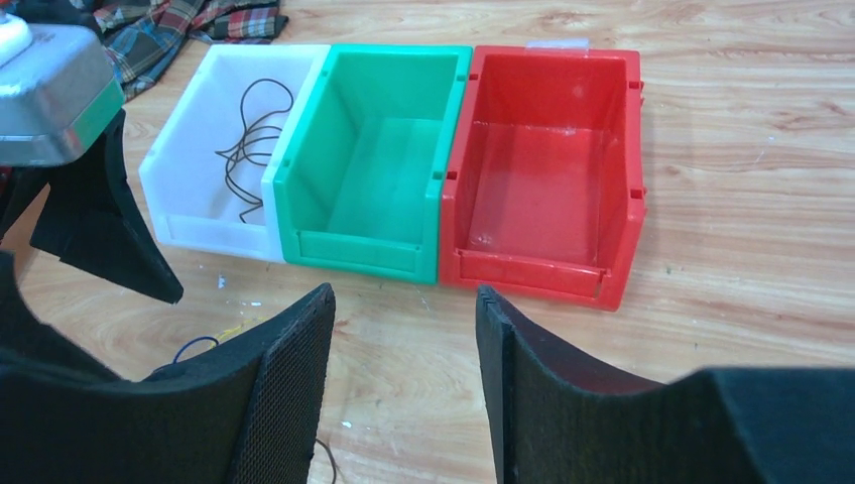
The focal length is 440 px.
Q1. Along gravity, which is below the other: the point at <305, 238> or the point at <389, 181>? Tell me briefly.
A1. The one that's lower is the point at <389, 181>.

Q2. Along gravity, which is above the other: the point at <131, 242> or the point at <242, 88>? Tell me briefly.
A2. Of the point at <131, 242> and the point at <242, 88>, the point at <131, 242> is higher.

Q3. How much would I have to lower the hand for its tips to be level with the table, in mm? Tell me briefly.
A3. The fingertips are 174 millimeters off the table.

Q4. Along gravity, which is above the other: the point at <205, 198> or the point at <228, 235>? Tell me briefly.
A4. Of the point at <205, 198> and the point at <228, 235>, the point at <228, 235> is higher.

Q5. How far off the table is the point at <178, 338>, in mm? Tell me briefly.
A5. Relative to the table, the height of the point at <178, 338> is 0 millimeters.

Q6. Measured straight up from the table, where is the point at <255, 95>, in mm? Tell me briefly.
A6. The point at <255, 95> is 30 millimeters above the table.

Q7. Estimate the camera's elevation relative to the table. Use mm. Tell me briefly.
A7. The camera is 313 millimeters above the table.

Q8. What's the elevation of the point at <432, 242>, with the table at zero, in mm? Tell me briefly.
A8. Relative to the table, the height of the point at <432, 242> is 55 millimeters.

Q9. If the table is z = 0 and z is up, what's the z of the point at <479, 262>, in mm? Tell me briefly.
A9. The point at <479, 262> is 44 millimeters above the table.

